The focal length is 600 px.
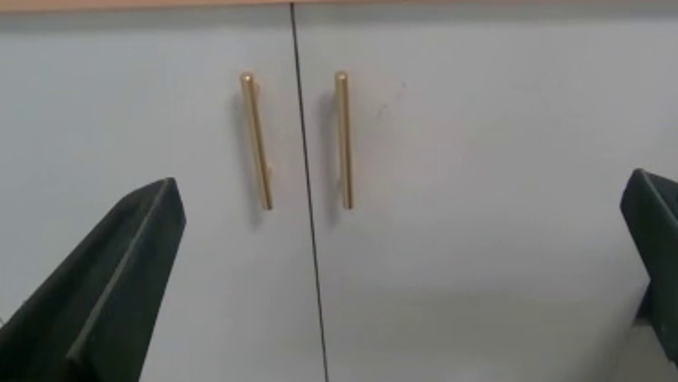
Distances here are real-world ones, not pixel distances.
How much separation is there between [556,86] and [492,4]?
4.03 inches

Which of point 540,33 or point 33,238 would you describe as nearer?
point 540,33

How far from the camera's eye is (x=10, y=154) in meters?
0.56

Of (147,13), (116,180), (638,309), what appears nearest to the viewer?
(147,13)

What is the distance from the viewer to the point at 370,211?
60.9 centimetres

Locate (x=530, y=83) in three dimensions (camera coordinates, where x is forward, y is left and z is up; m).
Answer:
(0.517, -0.169, 0.095)

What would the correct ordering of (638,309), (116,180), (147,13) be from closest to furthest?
1. (147,13)
2. (116,180)
3. (638,309)

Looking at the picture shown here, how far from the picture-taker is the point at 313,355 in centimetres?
77.0

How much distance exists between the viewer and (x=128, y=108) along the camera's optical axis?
528 mm

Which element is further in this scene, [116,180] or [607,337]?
[607,337]

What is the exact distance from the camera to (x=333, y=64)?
503 mm

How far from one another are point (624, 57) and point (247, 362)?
1.874 feet

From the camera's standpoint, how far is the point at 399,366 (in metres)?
0.79

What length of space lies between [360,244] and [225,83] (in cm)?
23.0

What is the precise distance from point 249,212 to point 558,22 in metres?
0.34

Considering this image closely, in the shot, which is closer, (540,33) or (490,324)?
(540,33)

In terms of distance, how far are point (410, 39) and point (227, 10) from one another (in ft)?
0.49

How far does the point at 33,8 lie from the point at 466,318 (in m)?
0.56

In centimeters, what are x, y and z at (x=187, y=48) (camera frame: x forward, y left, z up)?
(49.2, 12.4, 11.6)

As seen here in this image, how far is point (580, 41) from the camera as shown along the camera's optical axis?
49.1 cm

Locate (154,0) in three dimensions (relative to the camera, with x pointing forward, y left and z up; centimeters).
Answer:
(46.4, 14.1, 14.6)

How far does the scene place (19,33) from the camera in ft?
1.59

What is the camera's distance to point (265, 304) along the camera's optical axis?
2.297ft
